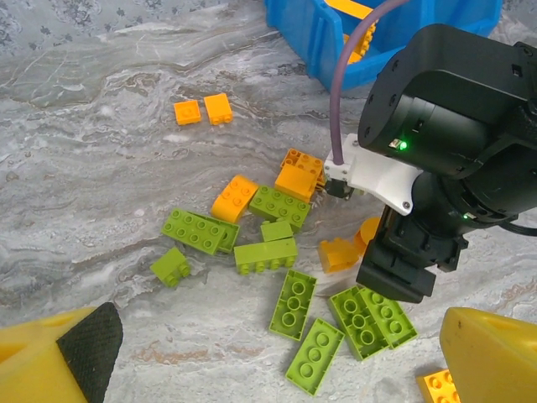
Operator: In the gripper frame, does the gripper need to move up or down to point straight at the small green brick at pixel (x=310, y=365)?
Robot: For pointing at the small green brick at pixel (x=310, y=365), the required vertical shift in gripper coordinates is down.
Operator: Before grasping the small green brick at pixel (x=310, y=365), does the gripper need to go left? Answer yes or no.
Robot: No.
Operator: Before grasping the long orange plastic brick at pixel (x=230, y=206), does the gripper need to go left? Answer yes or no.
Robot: Yes.
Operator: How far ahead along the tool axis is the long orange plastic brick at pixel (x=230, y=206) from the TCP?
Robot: 26.6 centimetres forward.
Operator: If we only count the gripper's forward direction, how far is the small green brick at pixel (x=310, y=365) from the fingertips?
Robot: It's 14.2 centimetres.
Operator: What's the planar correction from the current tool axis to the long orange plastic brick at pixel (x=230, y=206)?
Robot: The gripper should go 5.2 centimetres left and 9.4 centimetres down.
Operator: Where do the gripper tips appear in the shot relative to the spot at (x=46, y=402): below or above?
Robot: The gripper tips appear above the spot at (x=46, y=402) in the shot.
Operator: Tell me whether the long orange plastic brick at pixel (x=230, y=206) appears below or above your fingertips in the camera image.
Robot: The long orange plastic brick at pixel (x=230, y=206) appears above the fingertips in the camera image.
